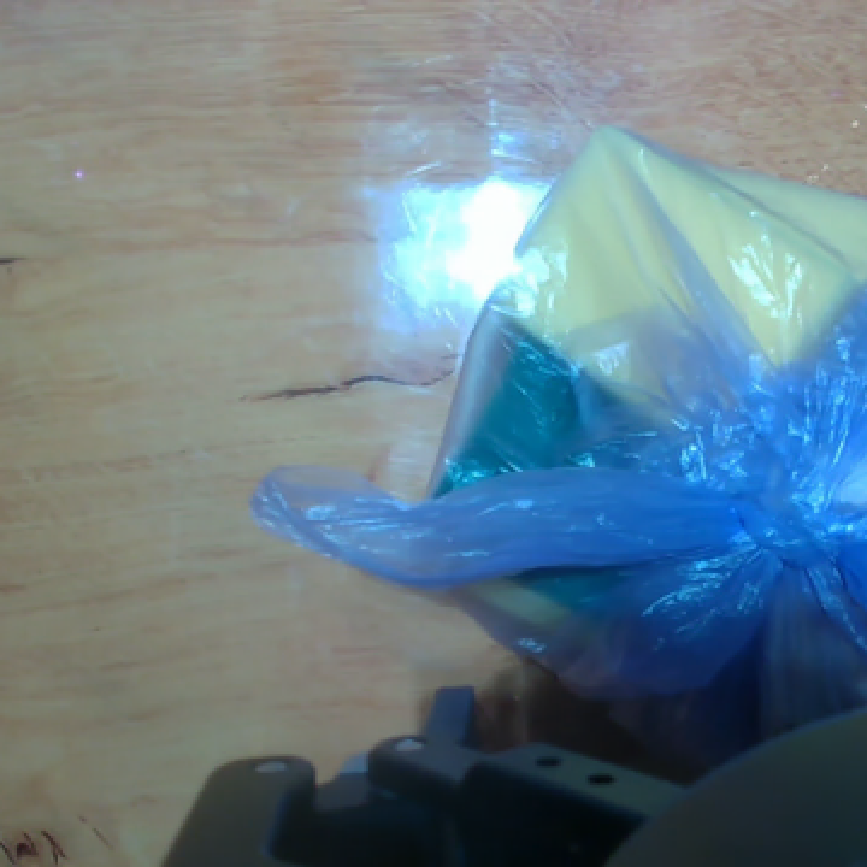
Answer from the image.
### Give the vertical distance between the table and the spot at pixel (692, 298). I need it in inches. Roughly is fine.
~4 inches.

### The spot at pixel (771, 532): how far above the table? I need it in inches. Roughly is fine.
~4 inches.

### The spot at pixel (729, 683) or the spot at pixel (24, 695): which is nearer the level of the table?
The spot at pixel (24, 695).

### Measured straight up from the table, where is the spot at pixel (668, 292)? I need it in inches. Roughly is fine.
~3 inches.

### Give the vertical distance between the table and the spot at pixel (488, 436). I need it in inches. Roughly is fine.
~3 inches.

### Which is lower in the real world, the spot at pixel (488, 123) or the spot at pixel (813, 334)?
The spot at pixel (488, 123).

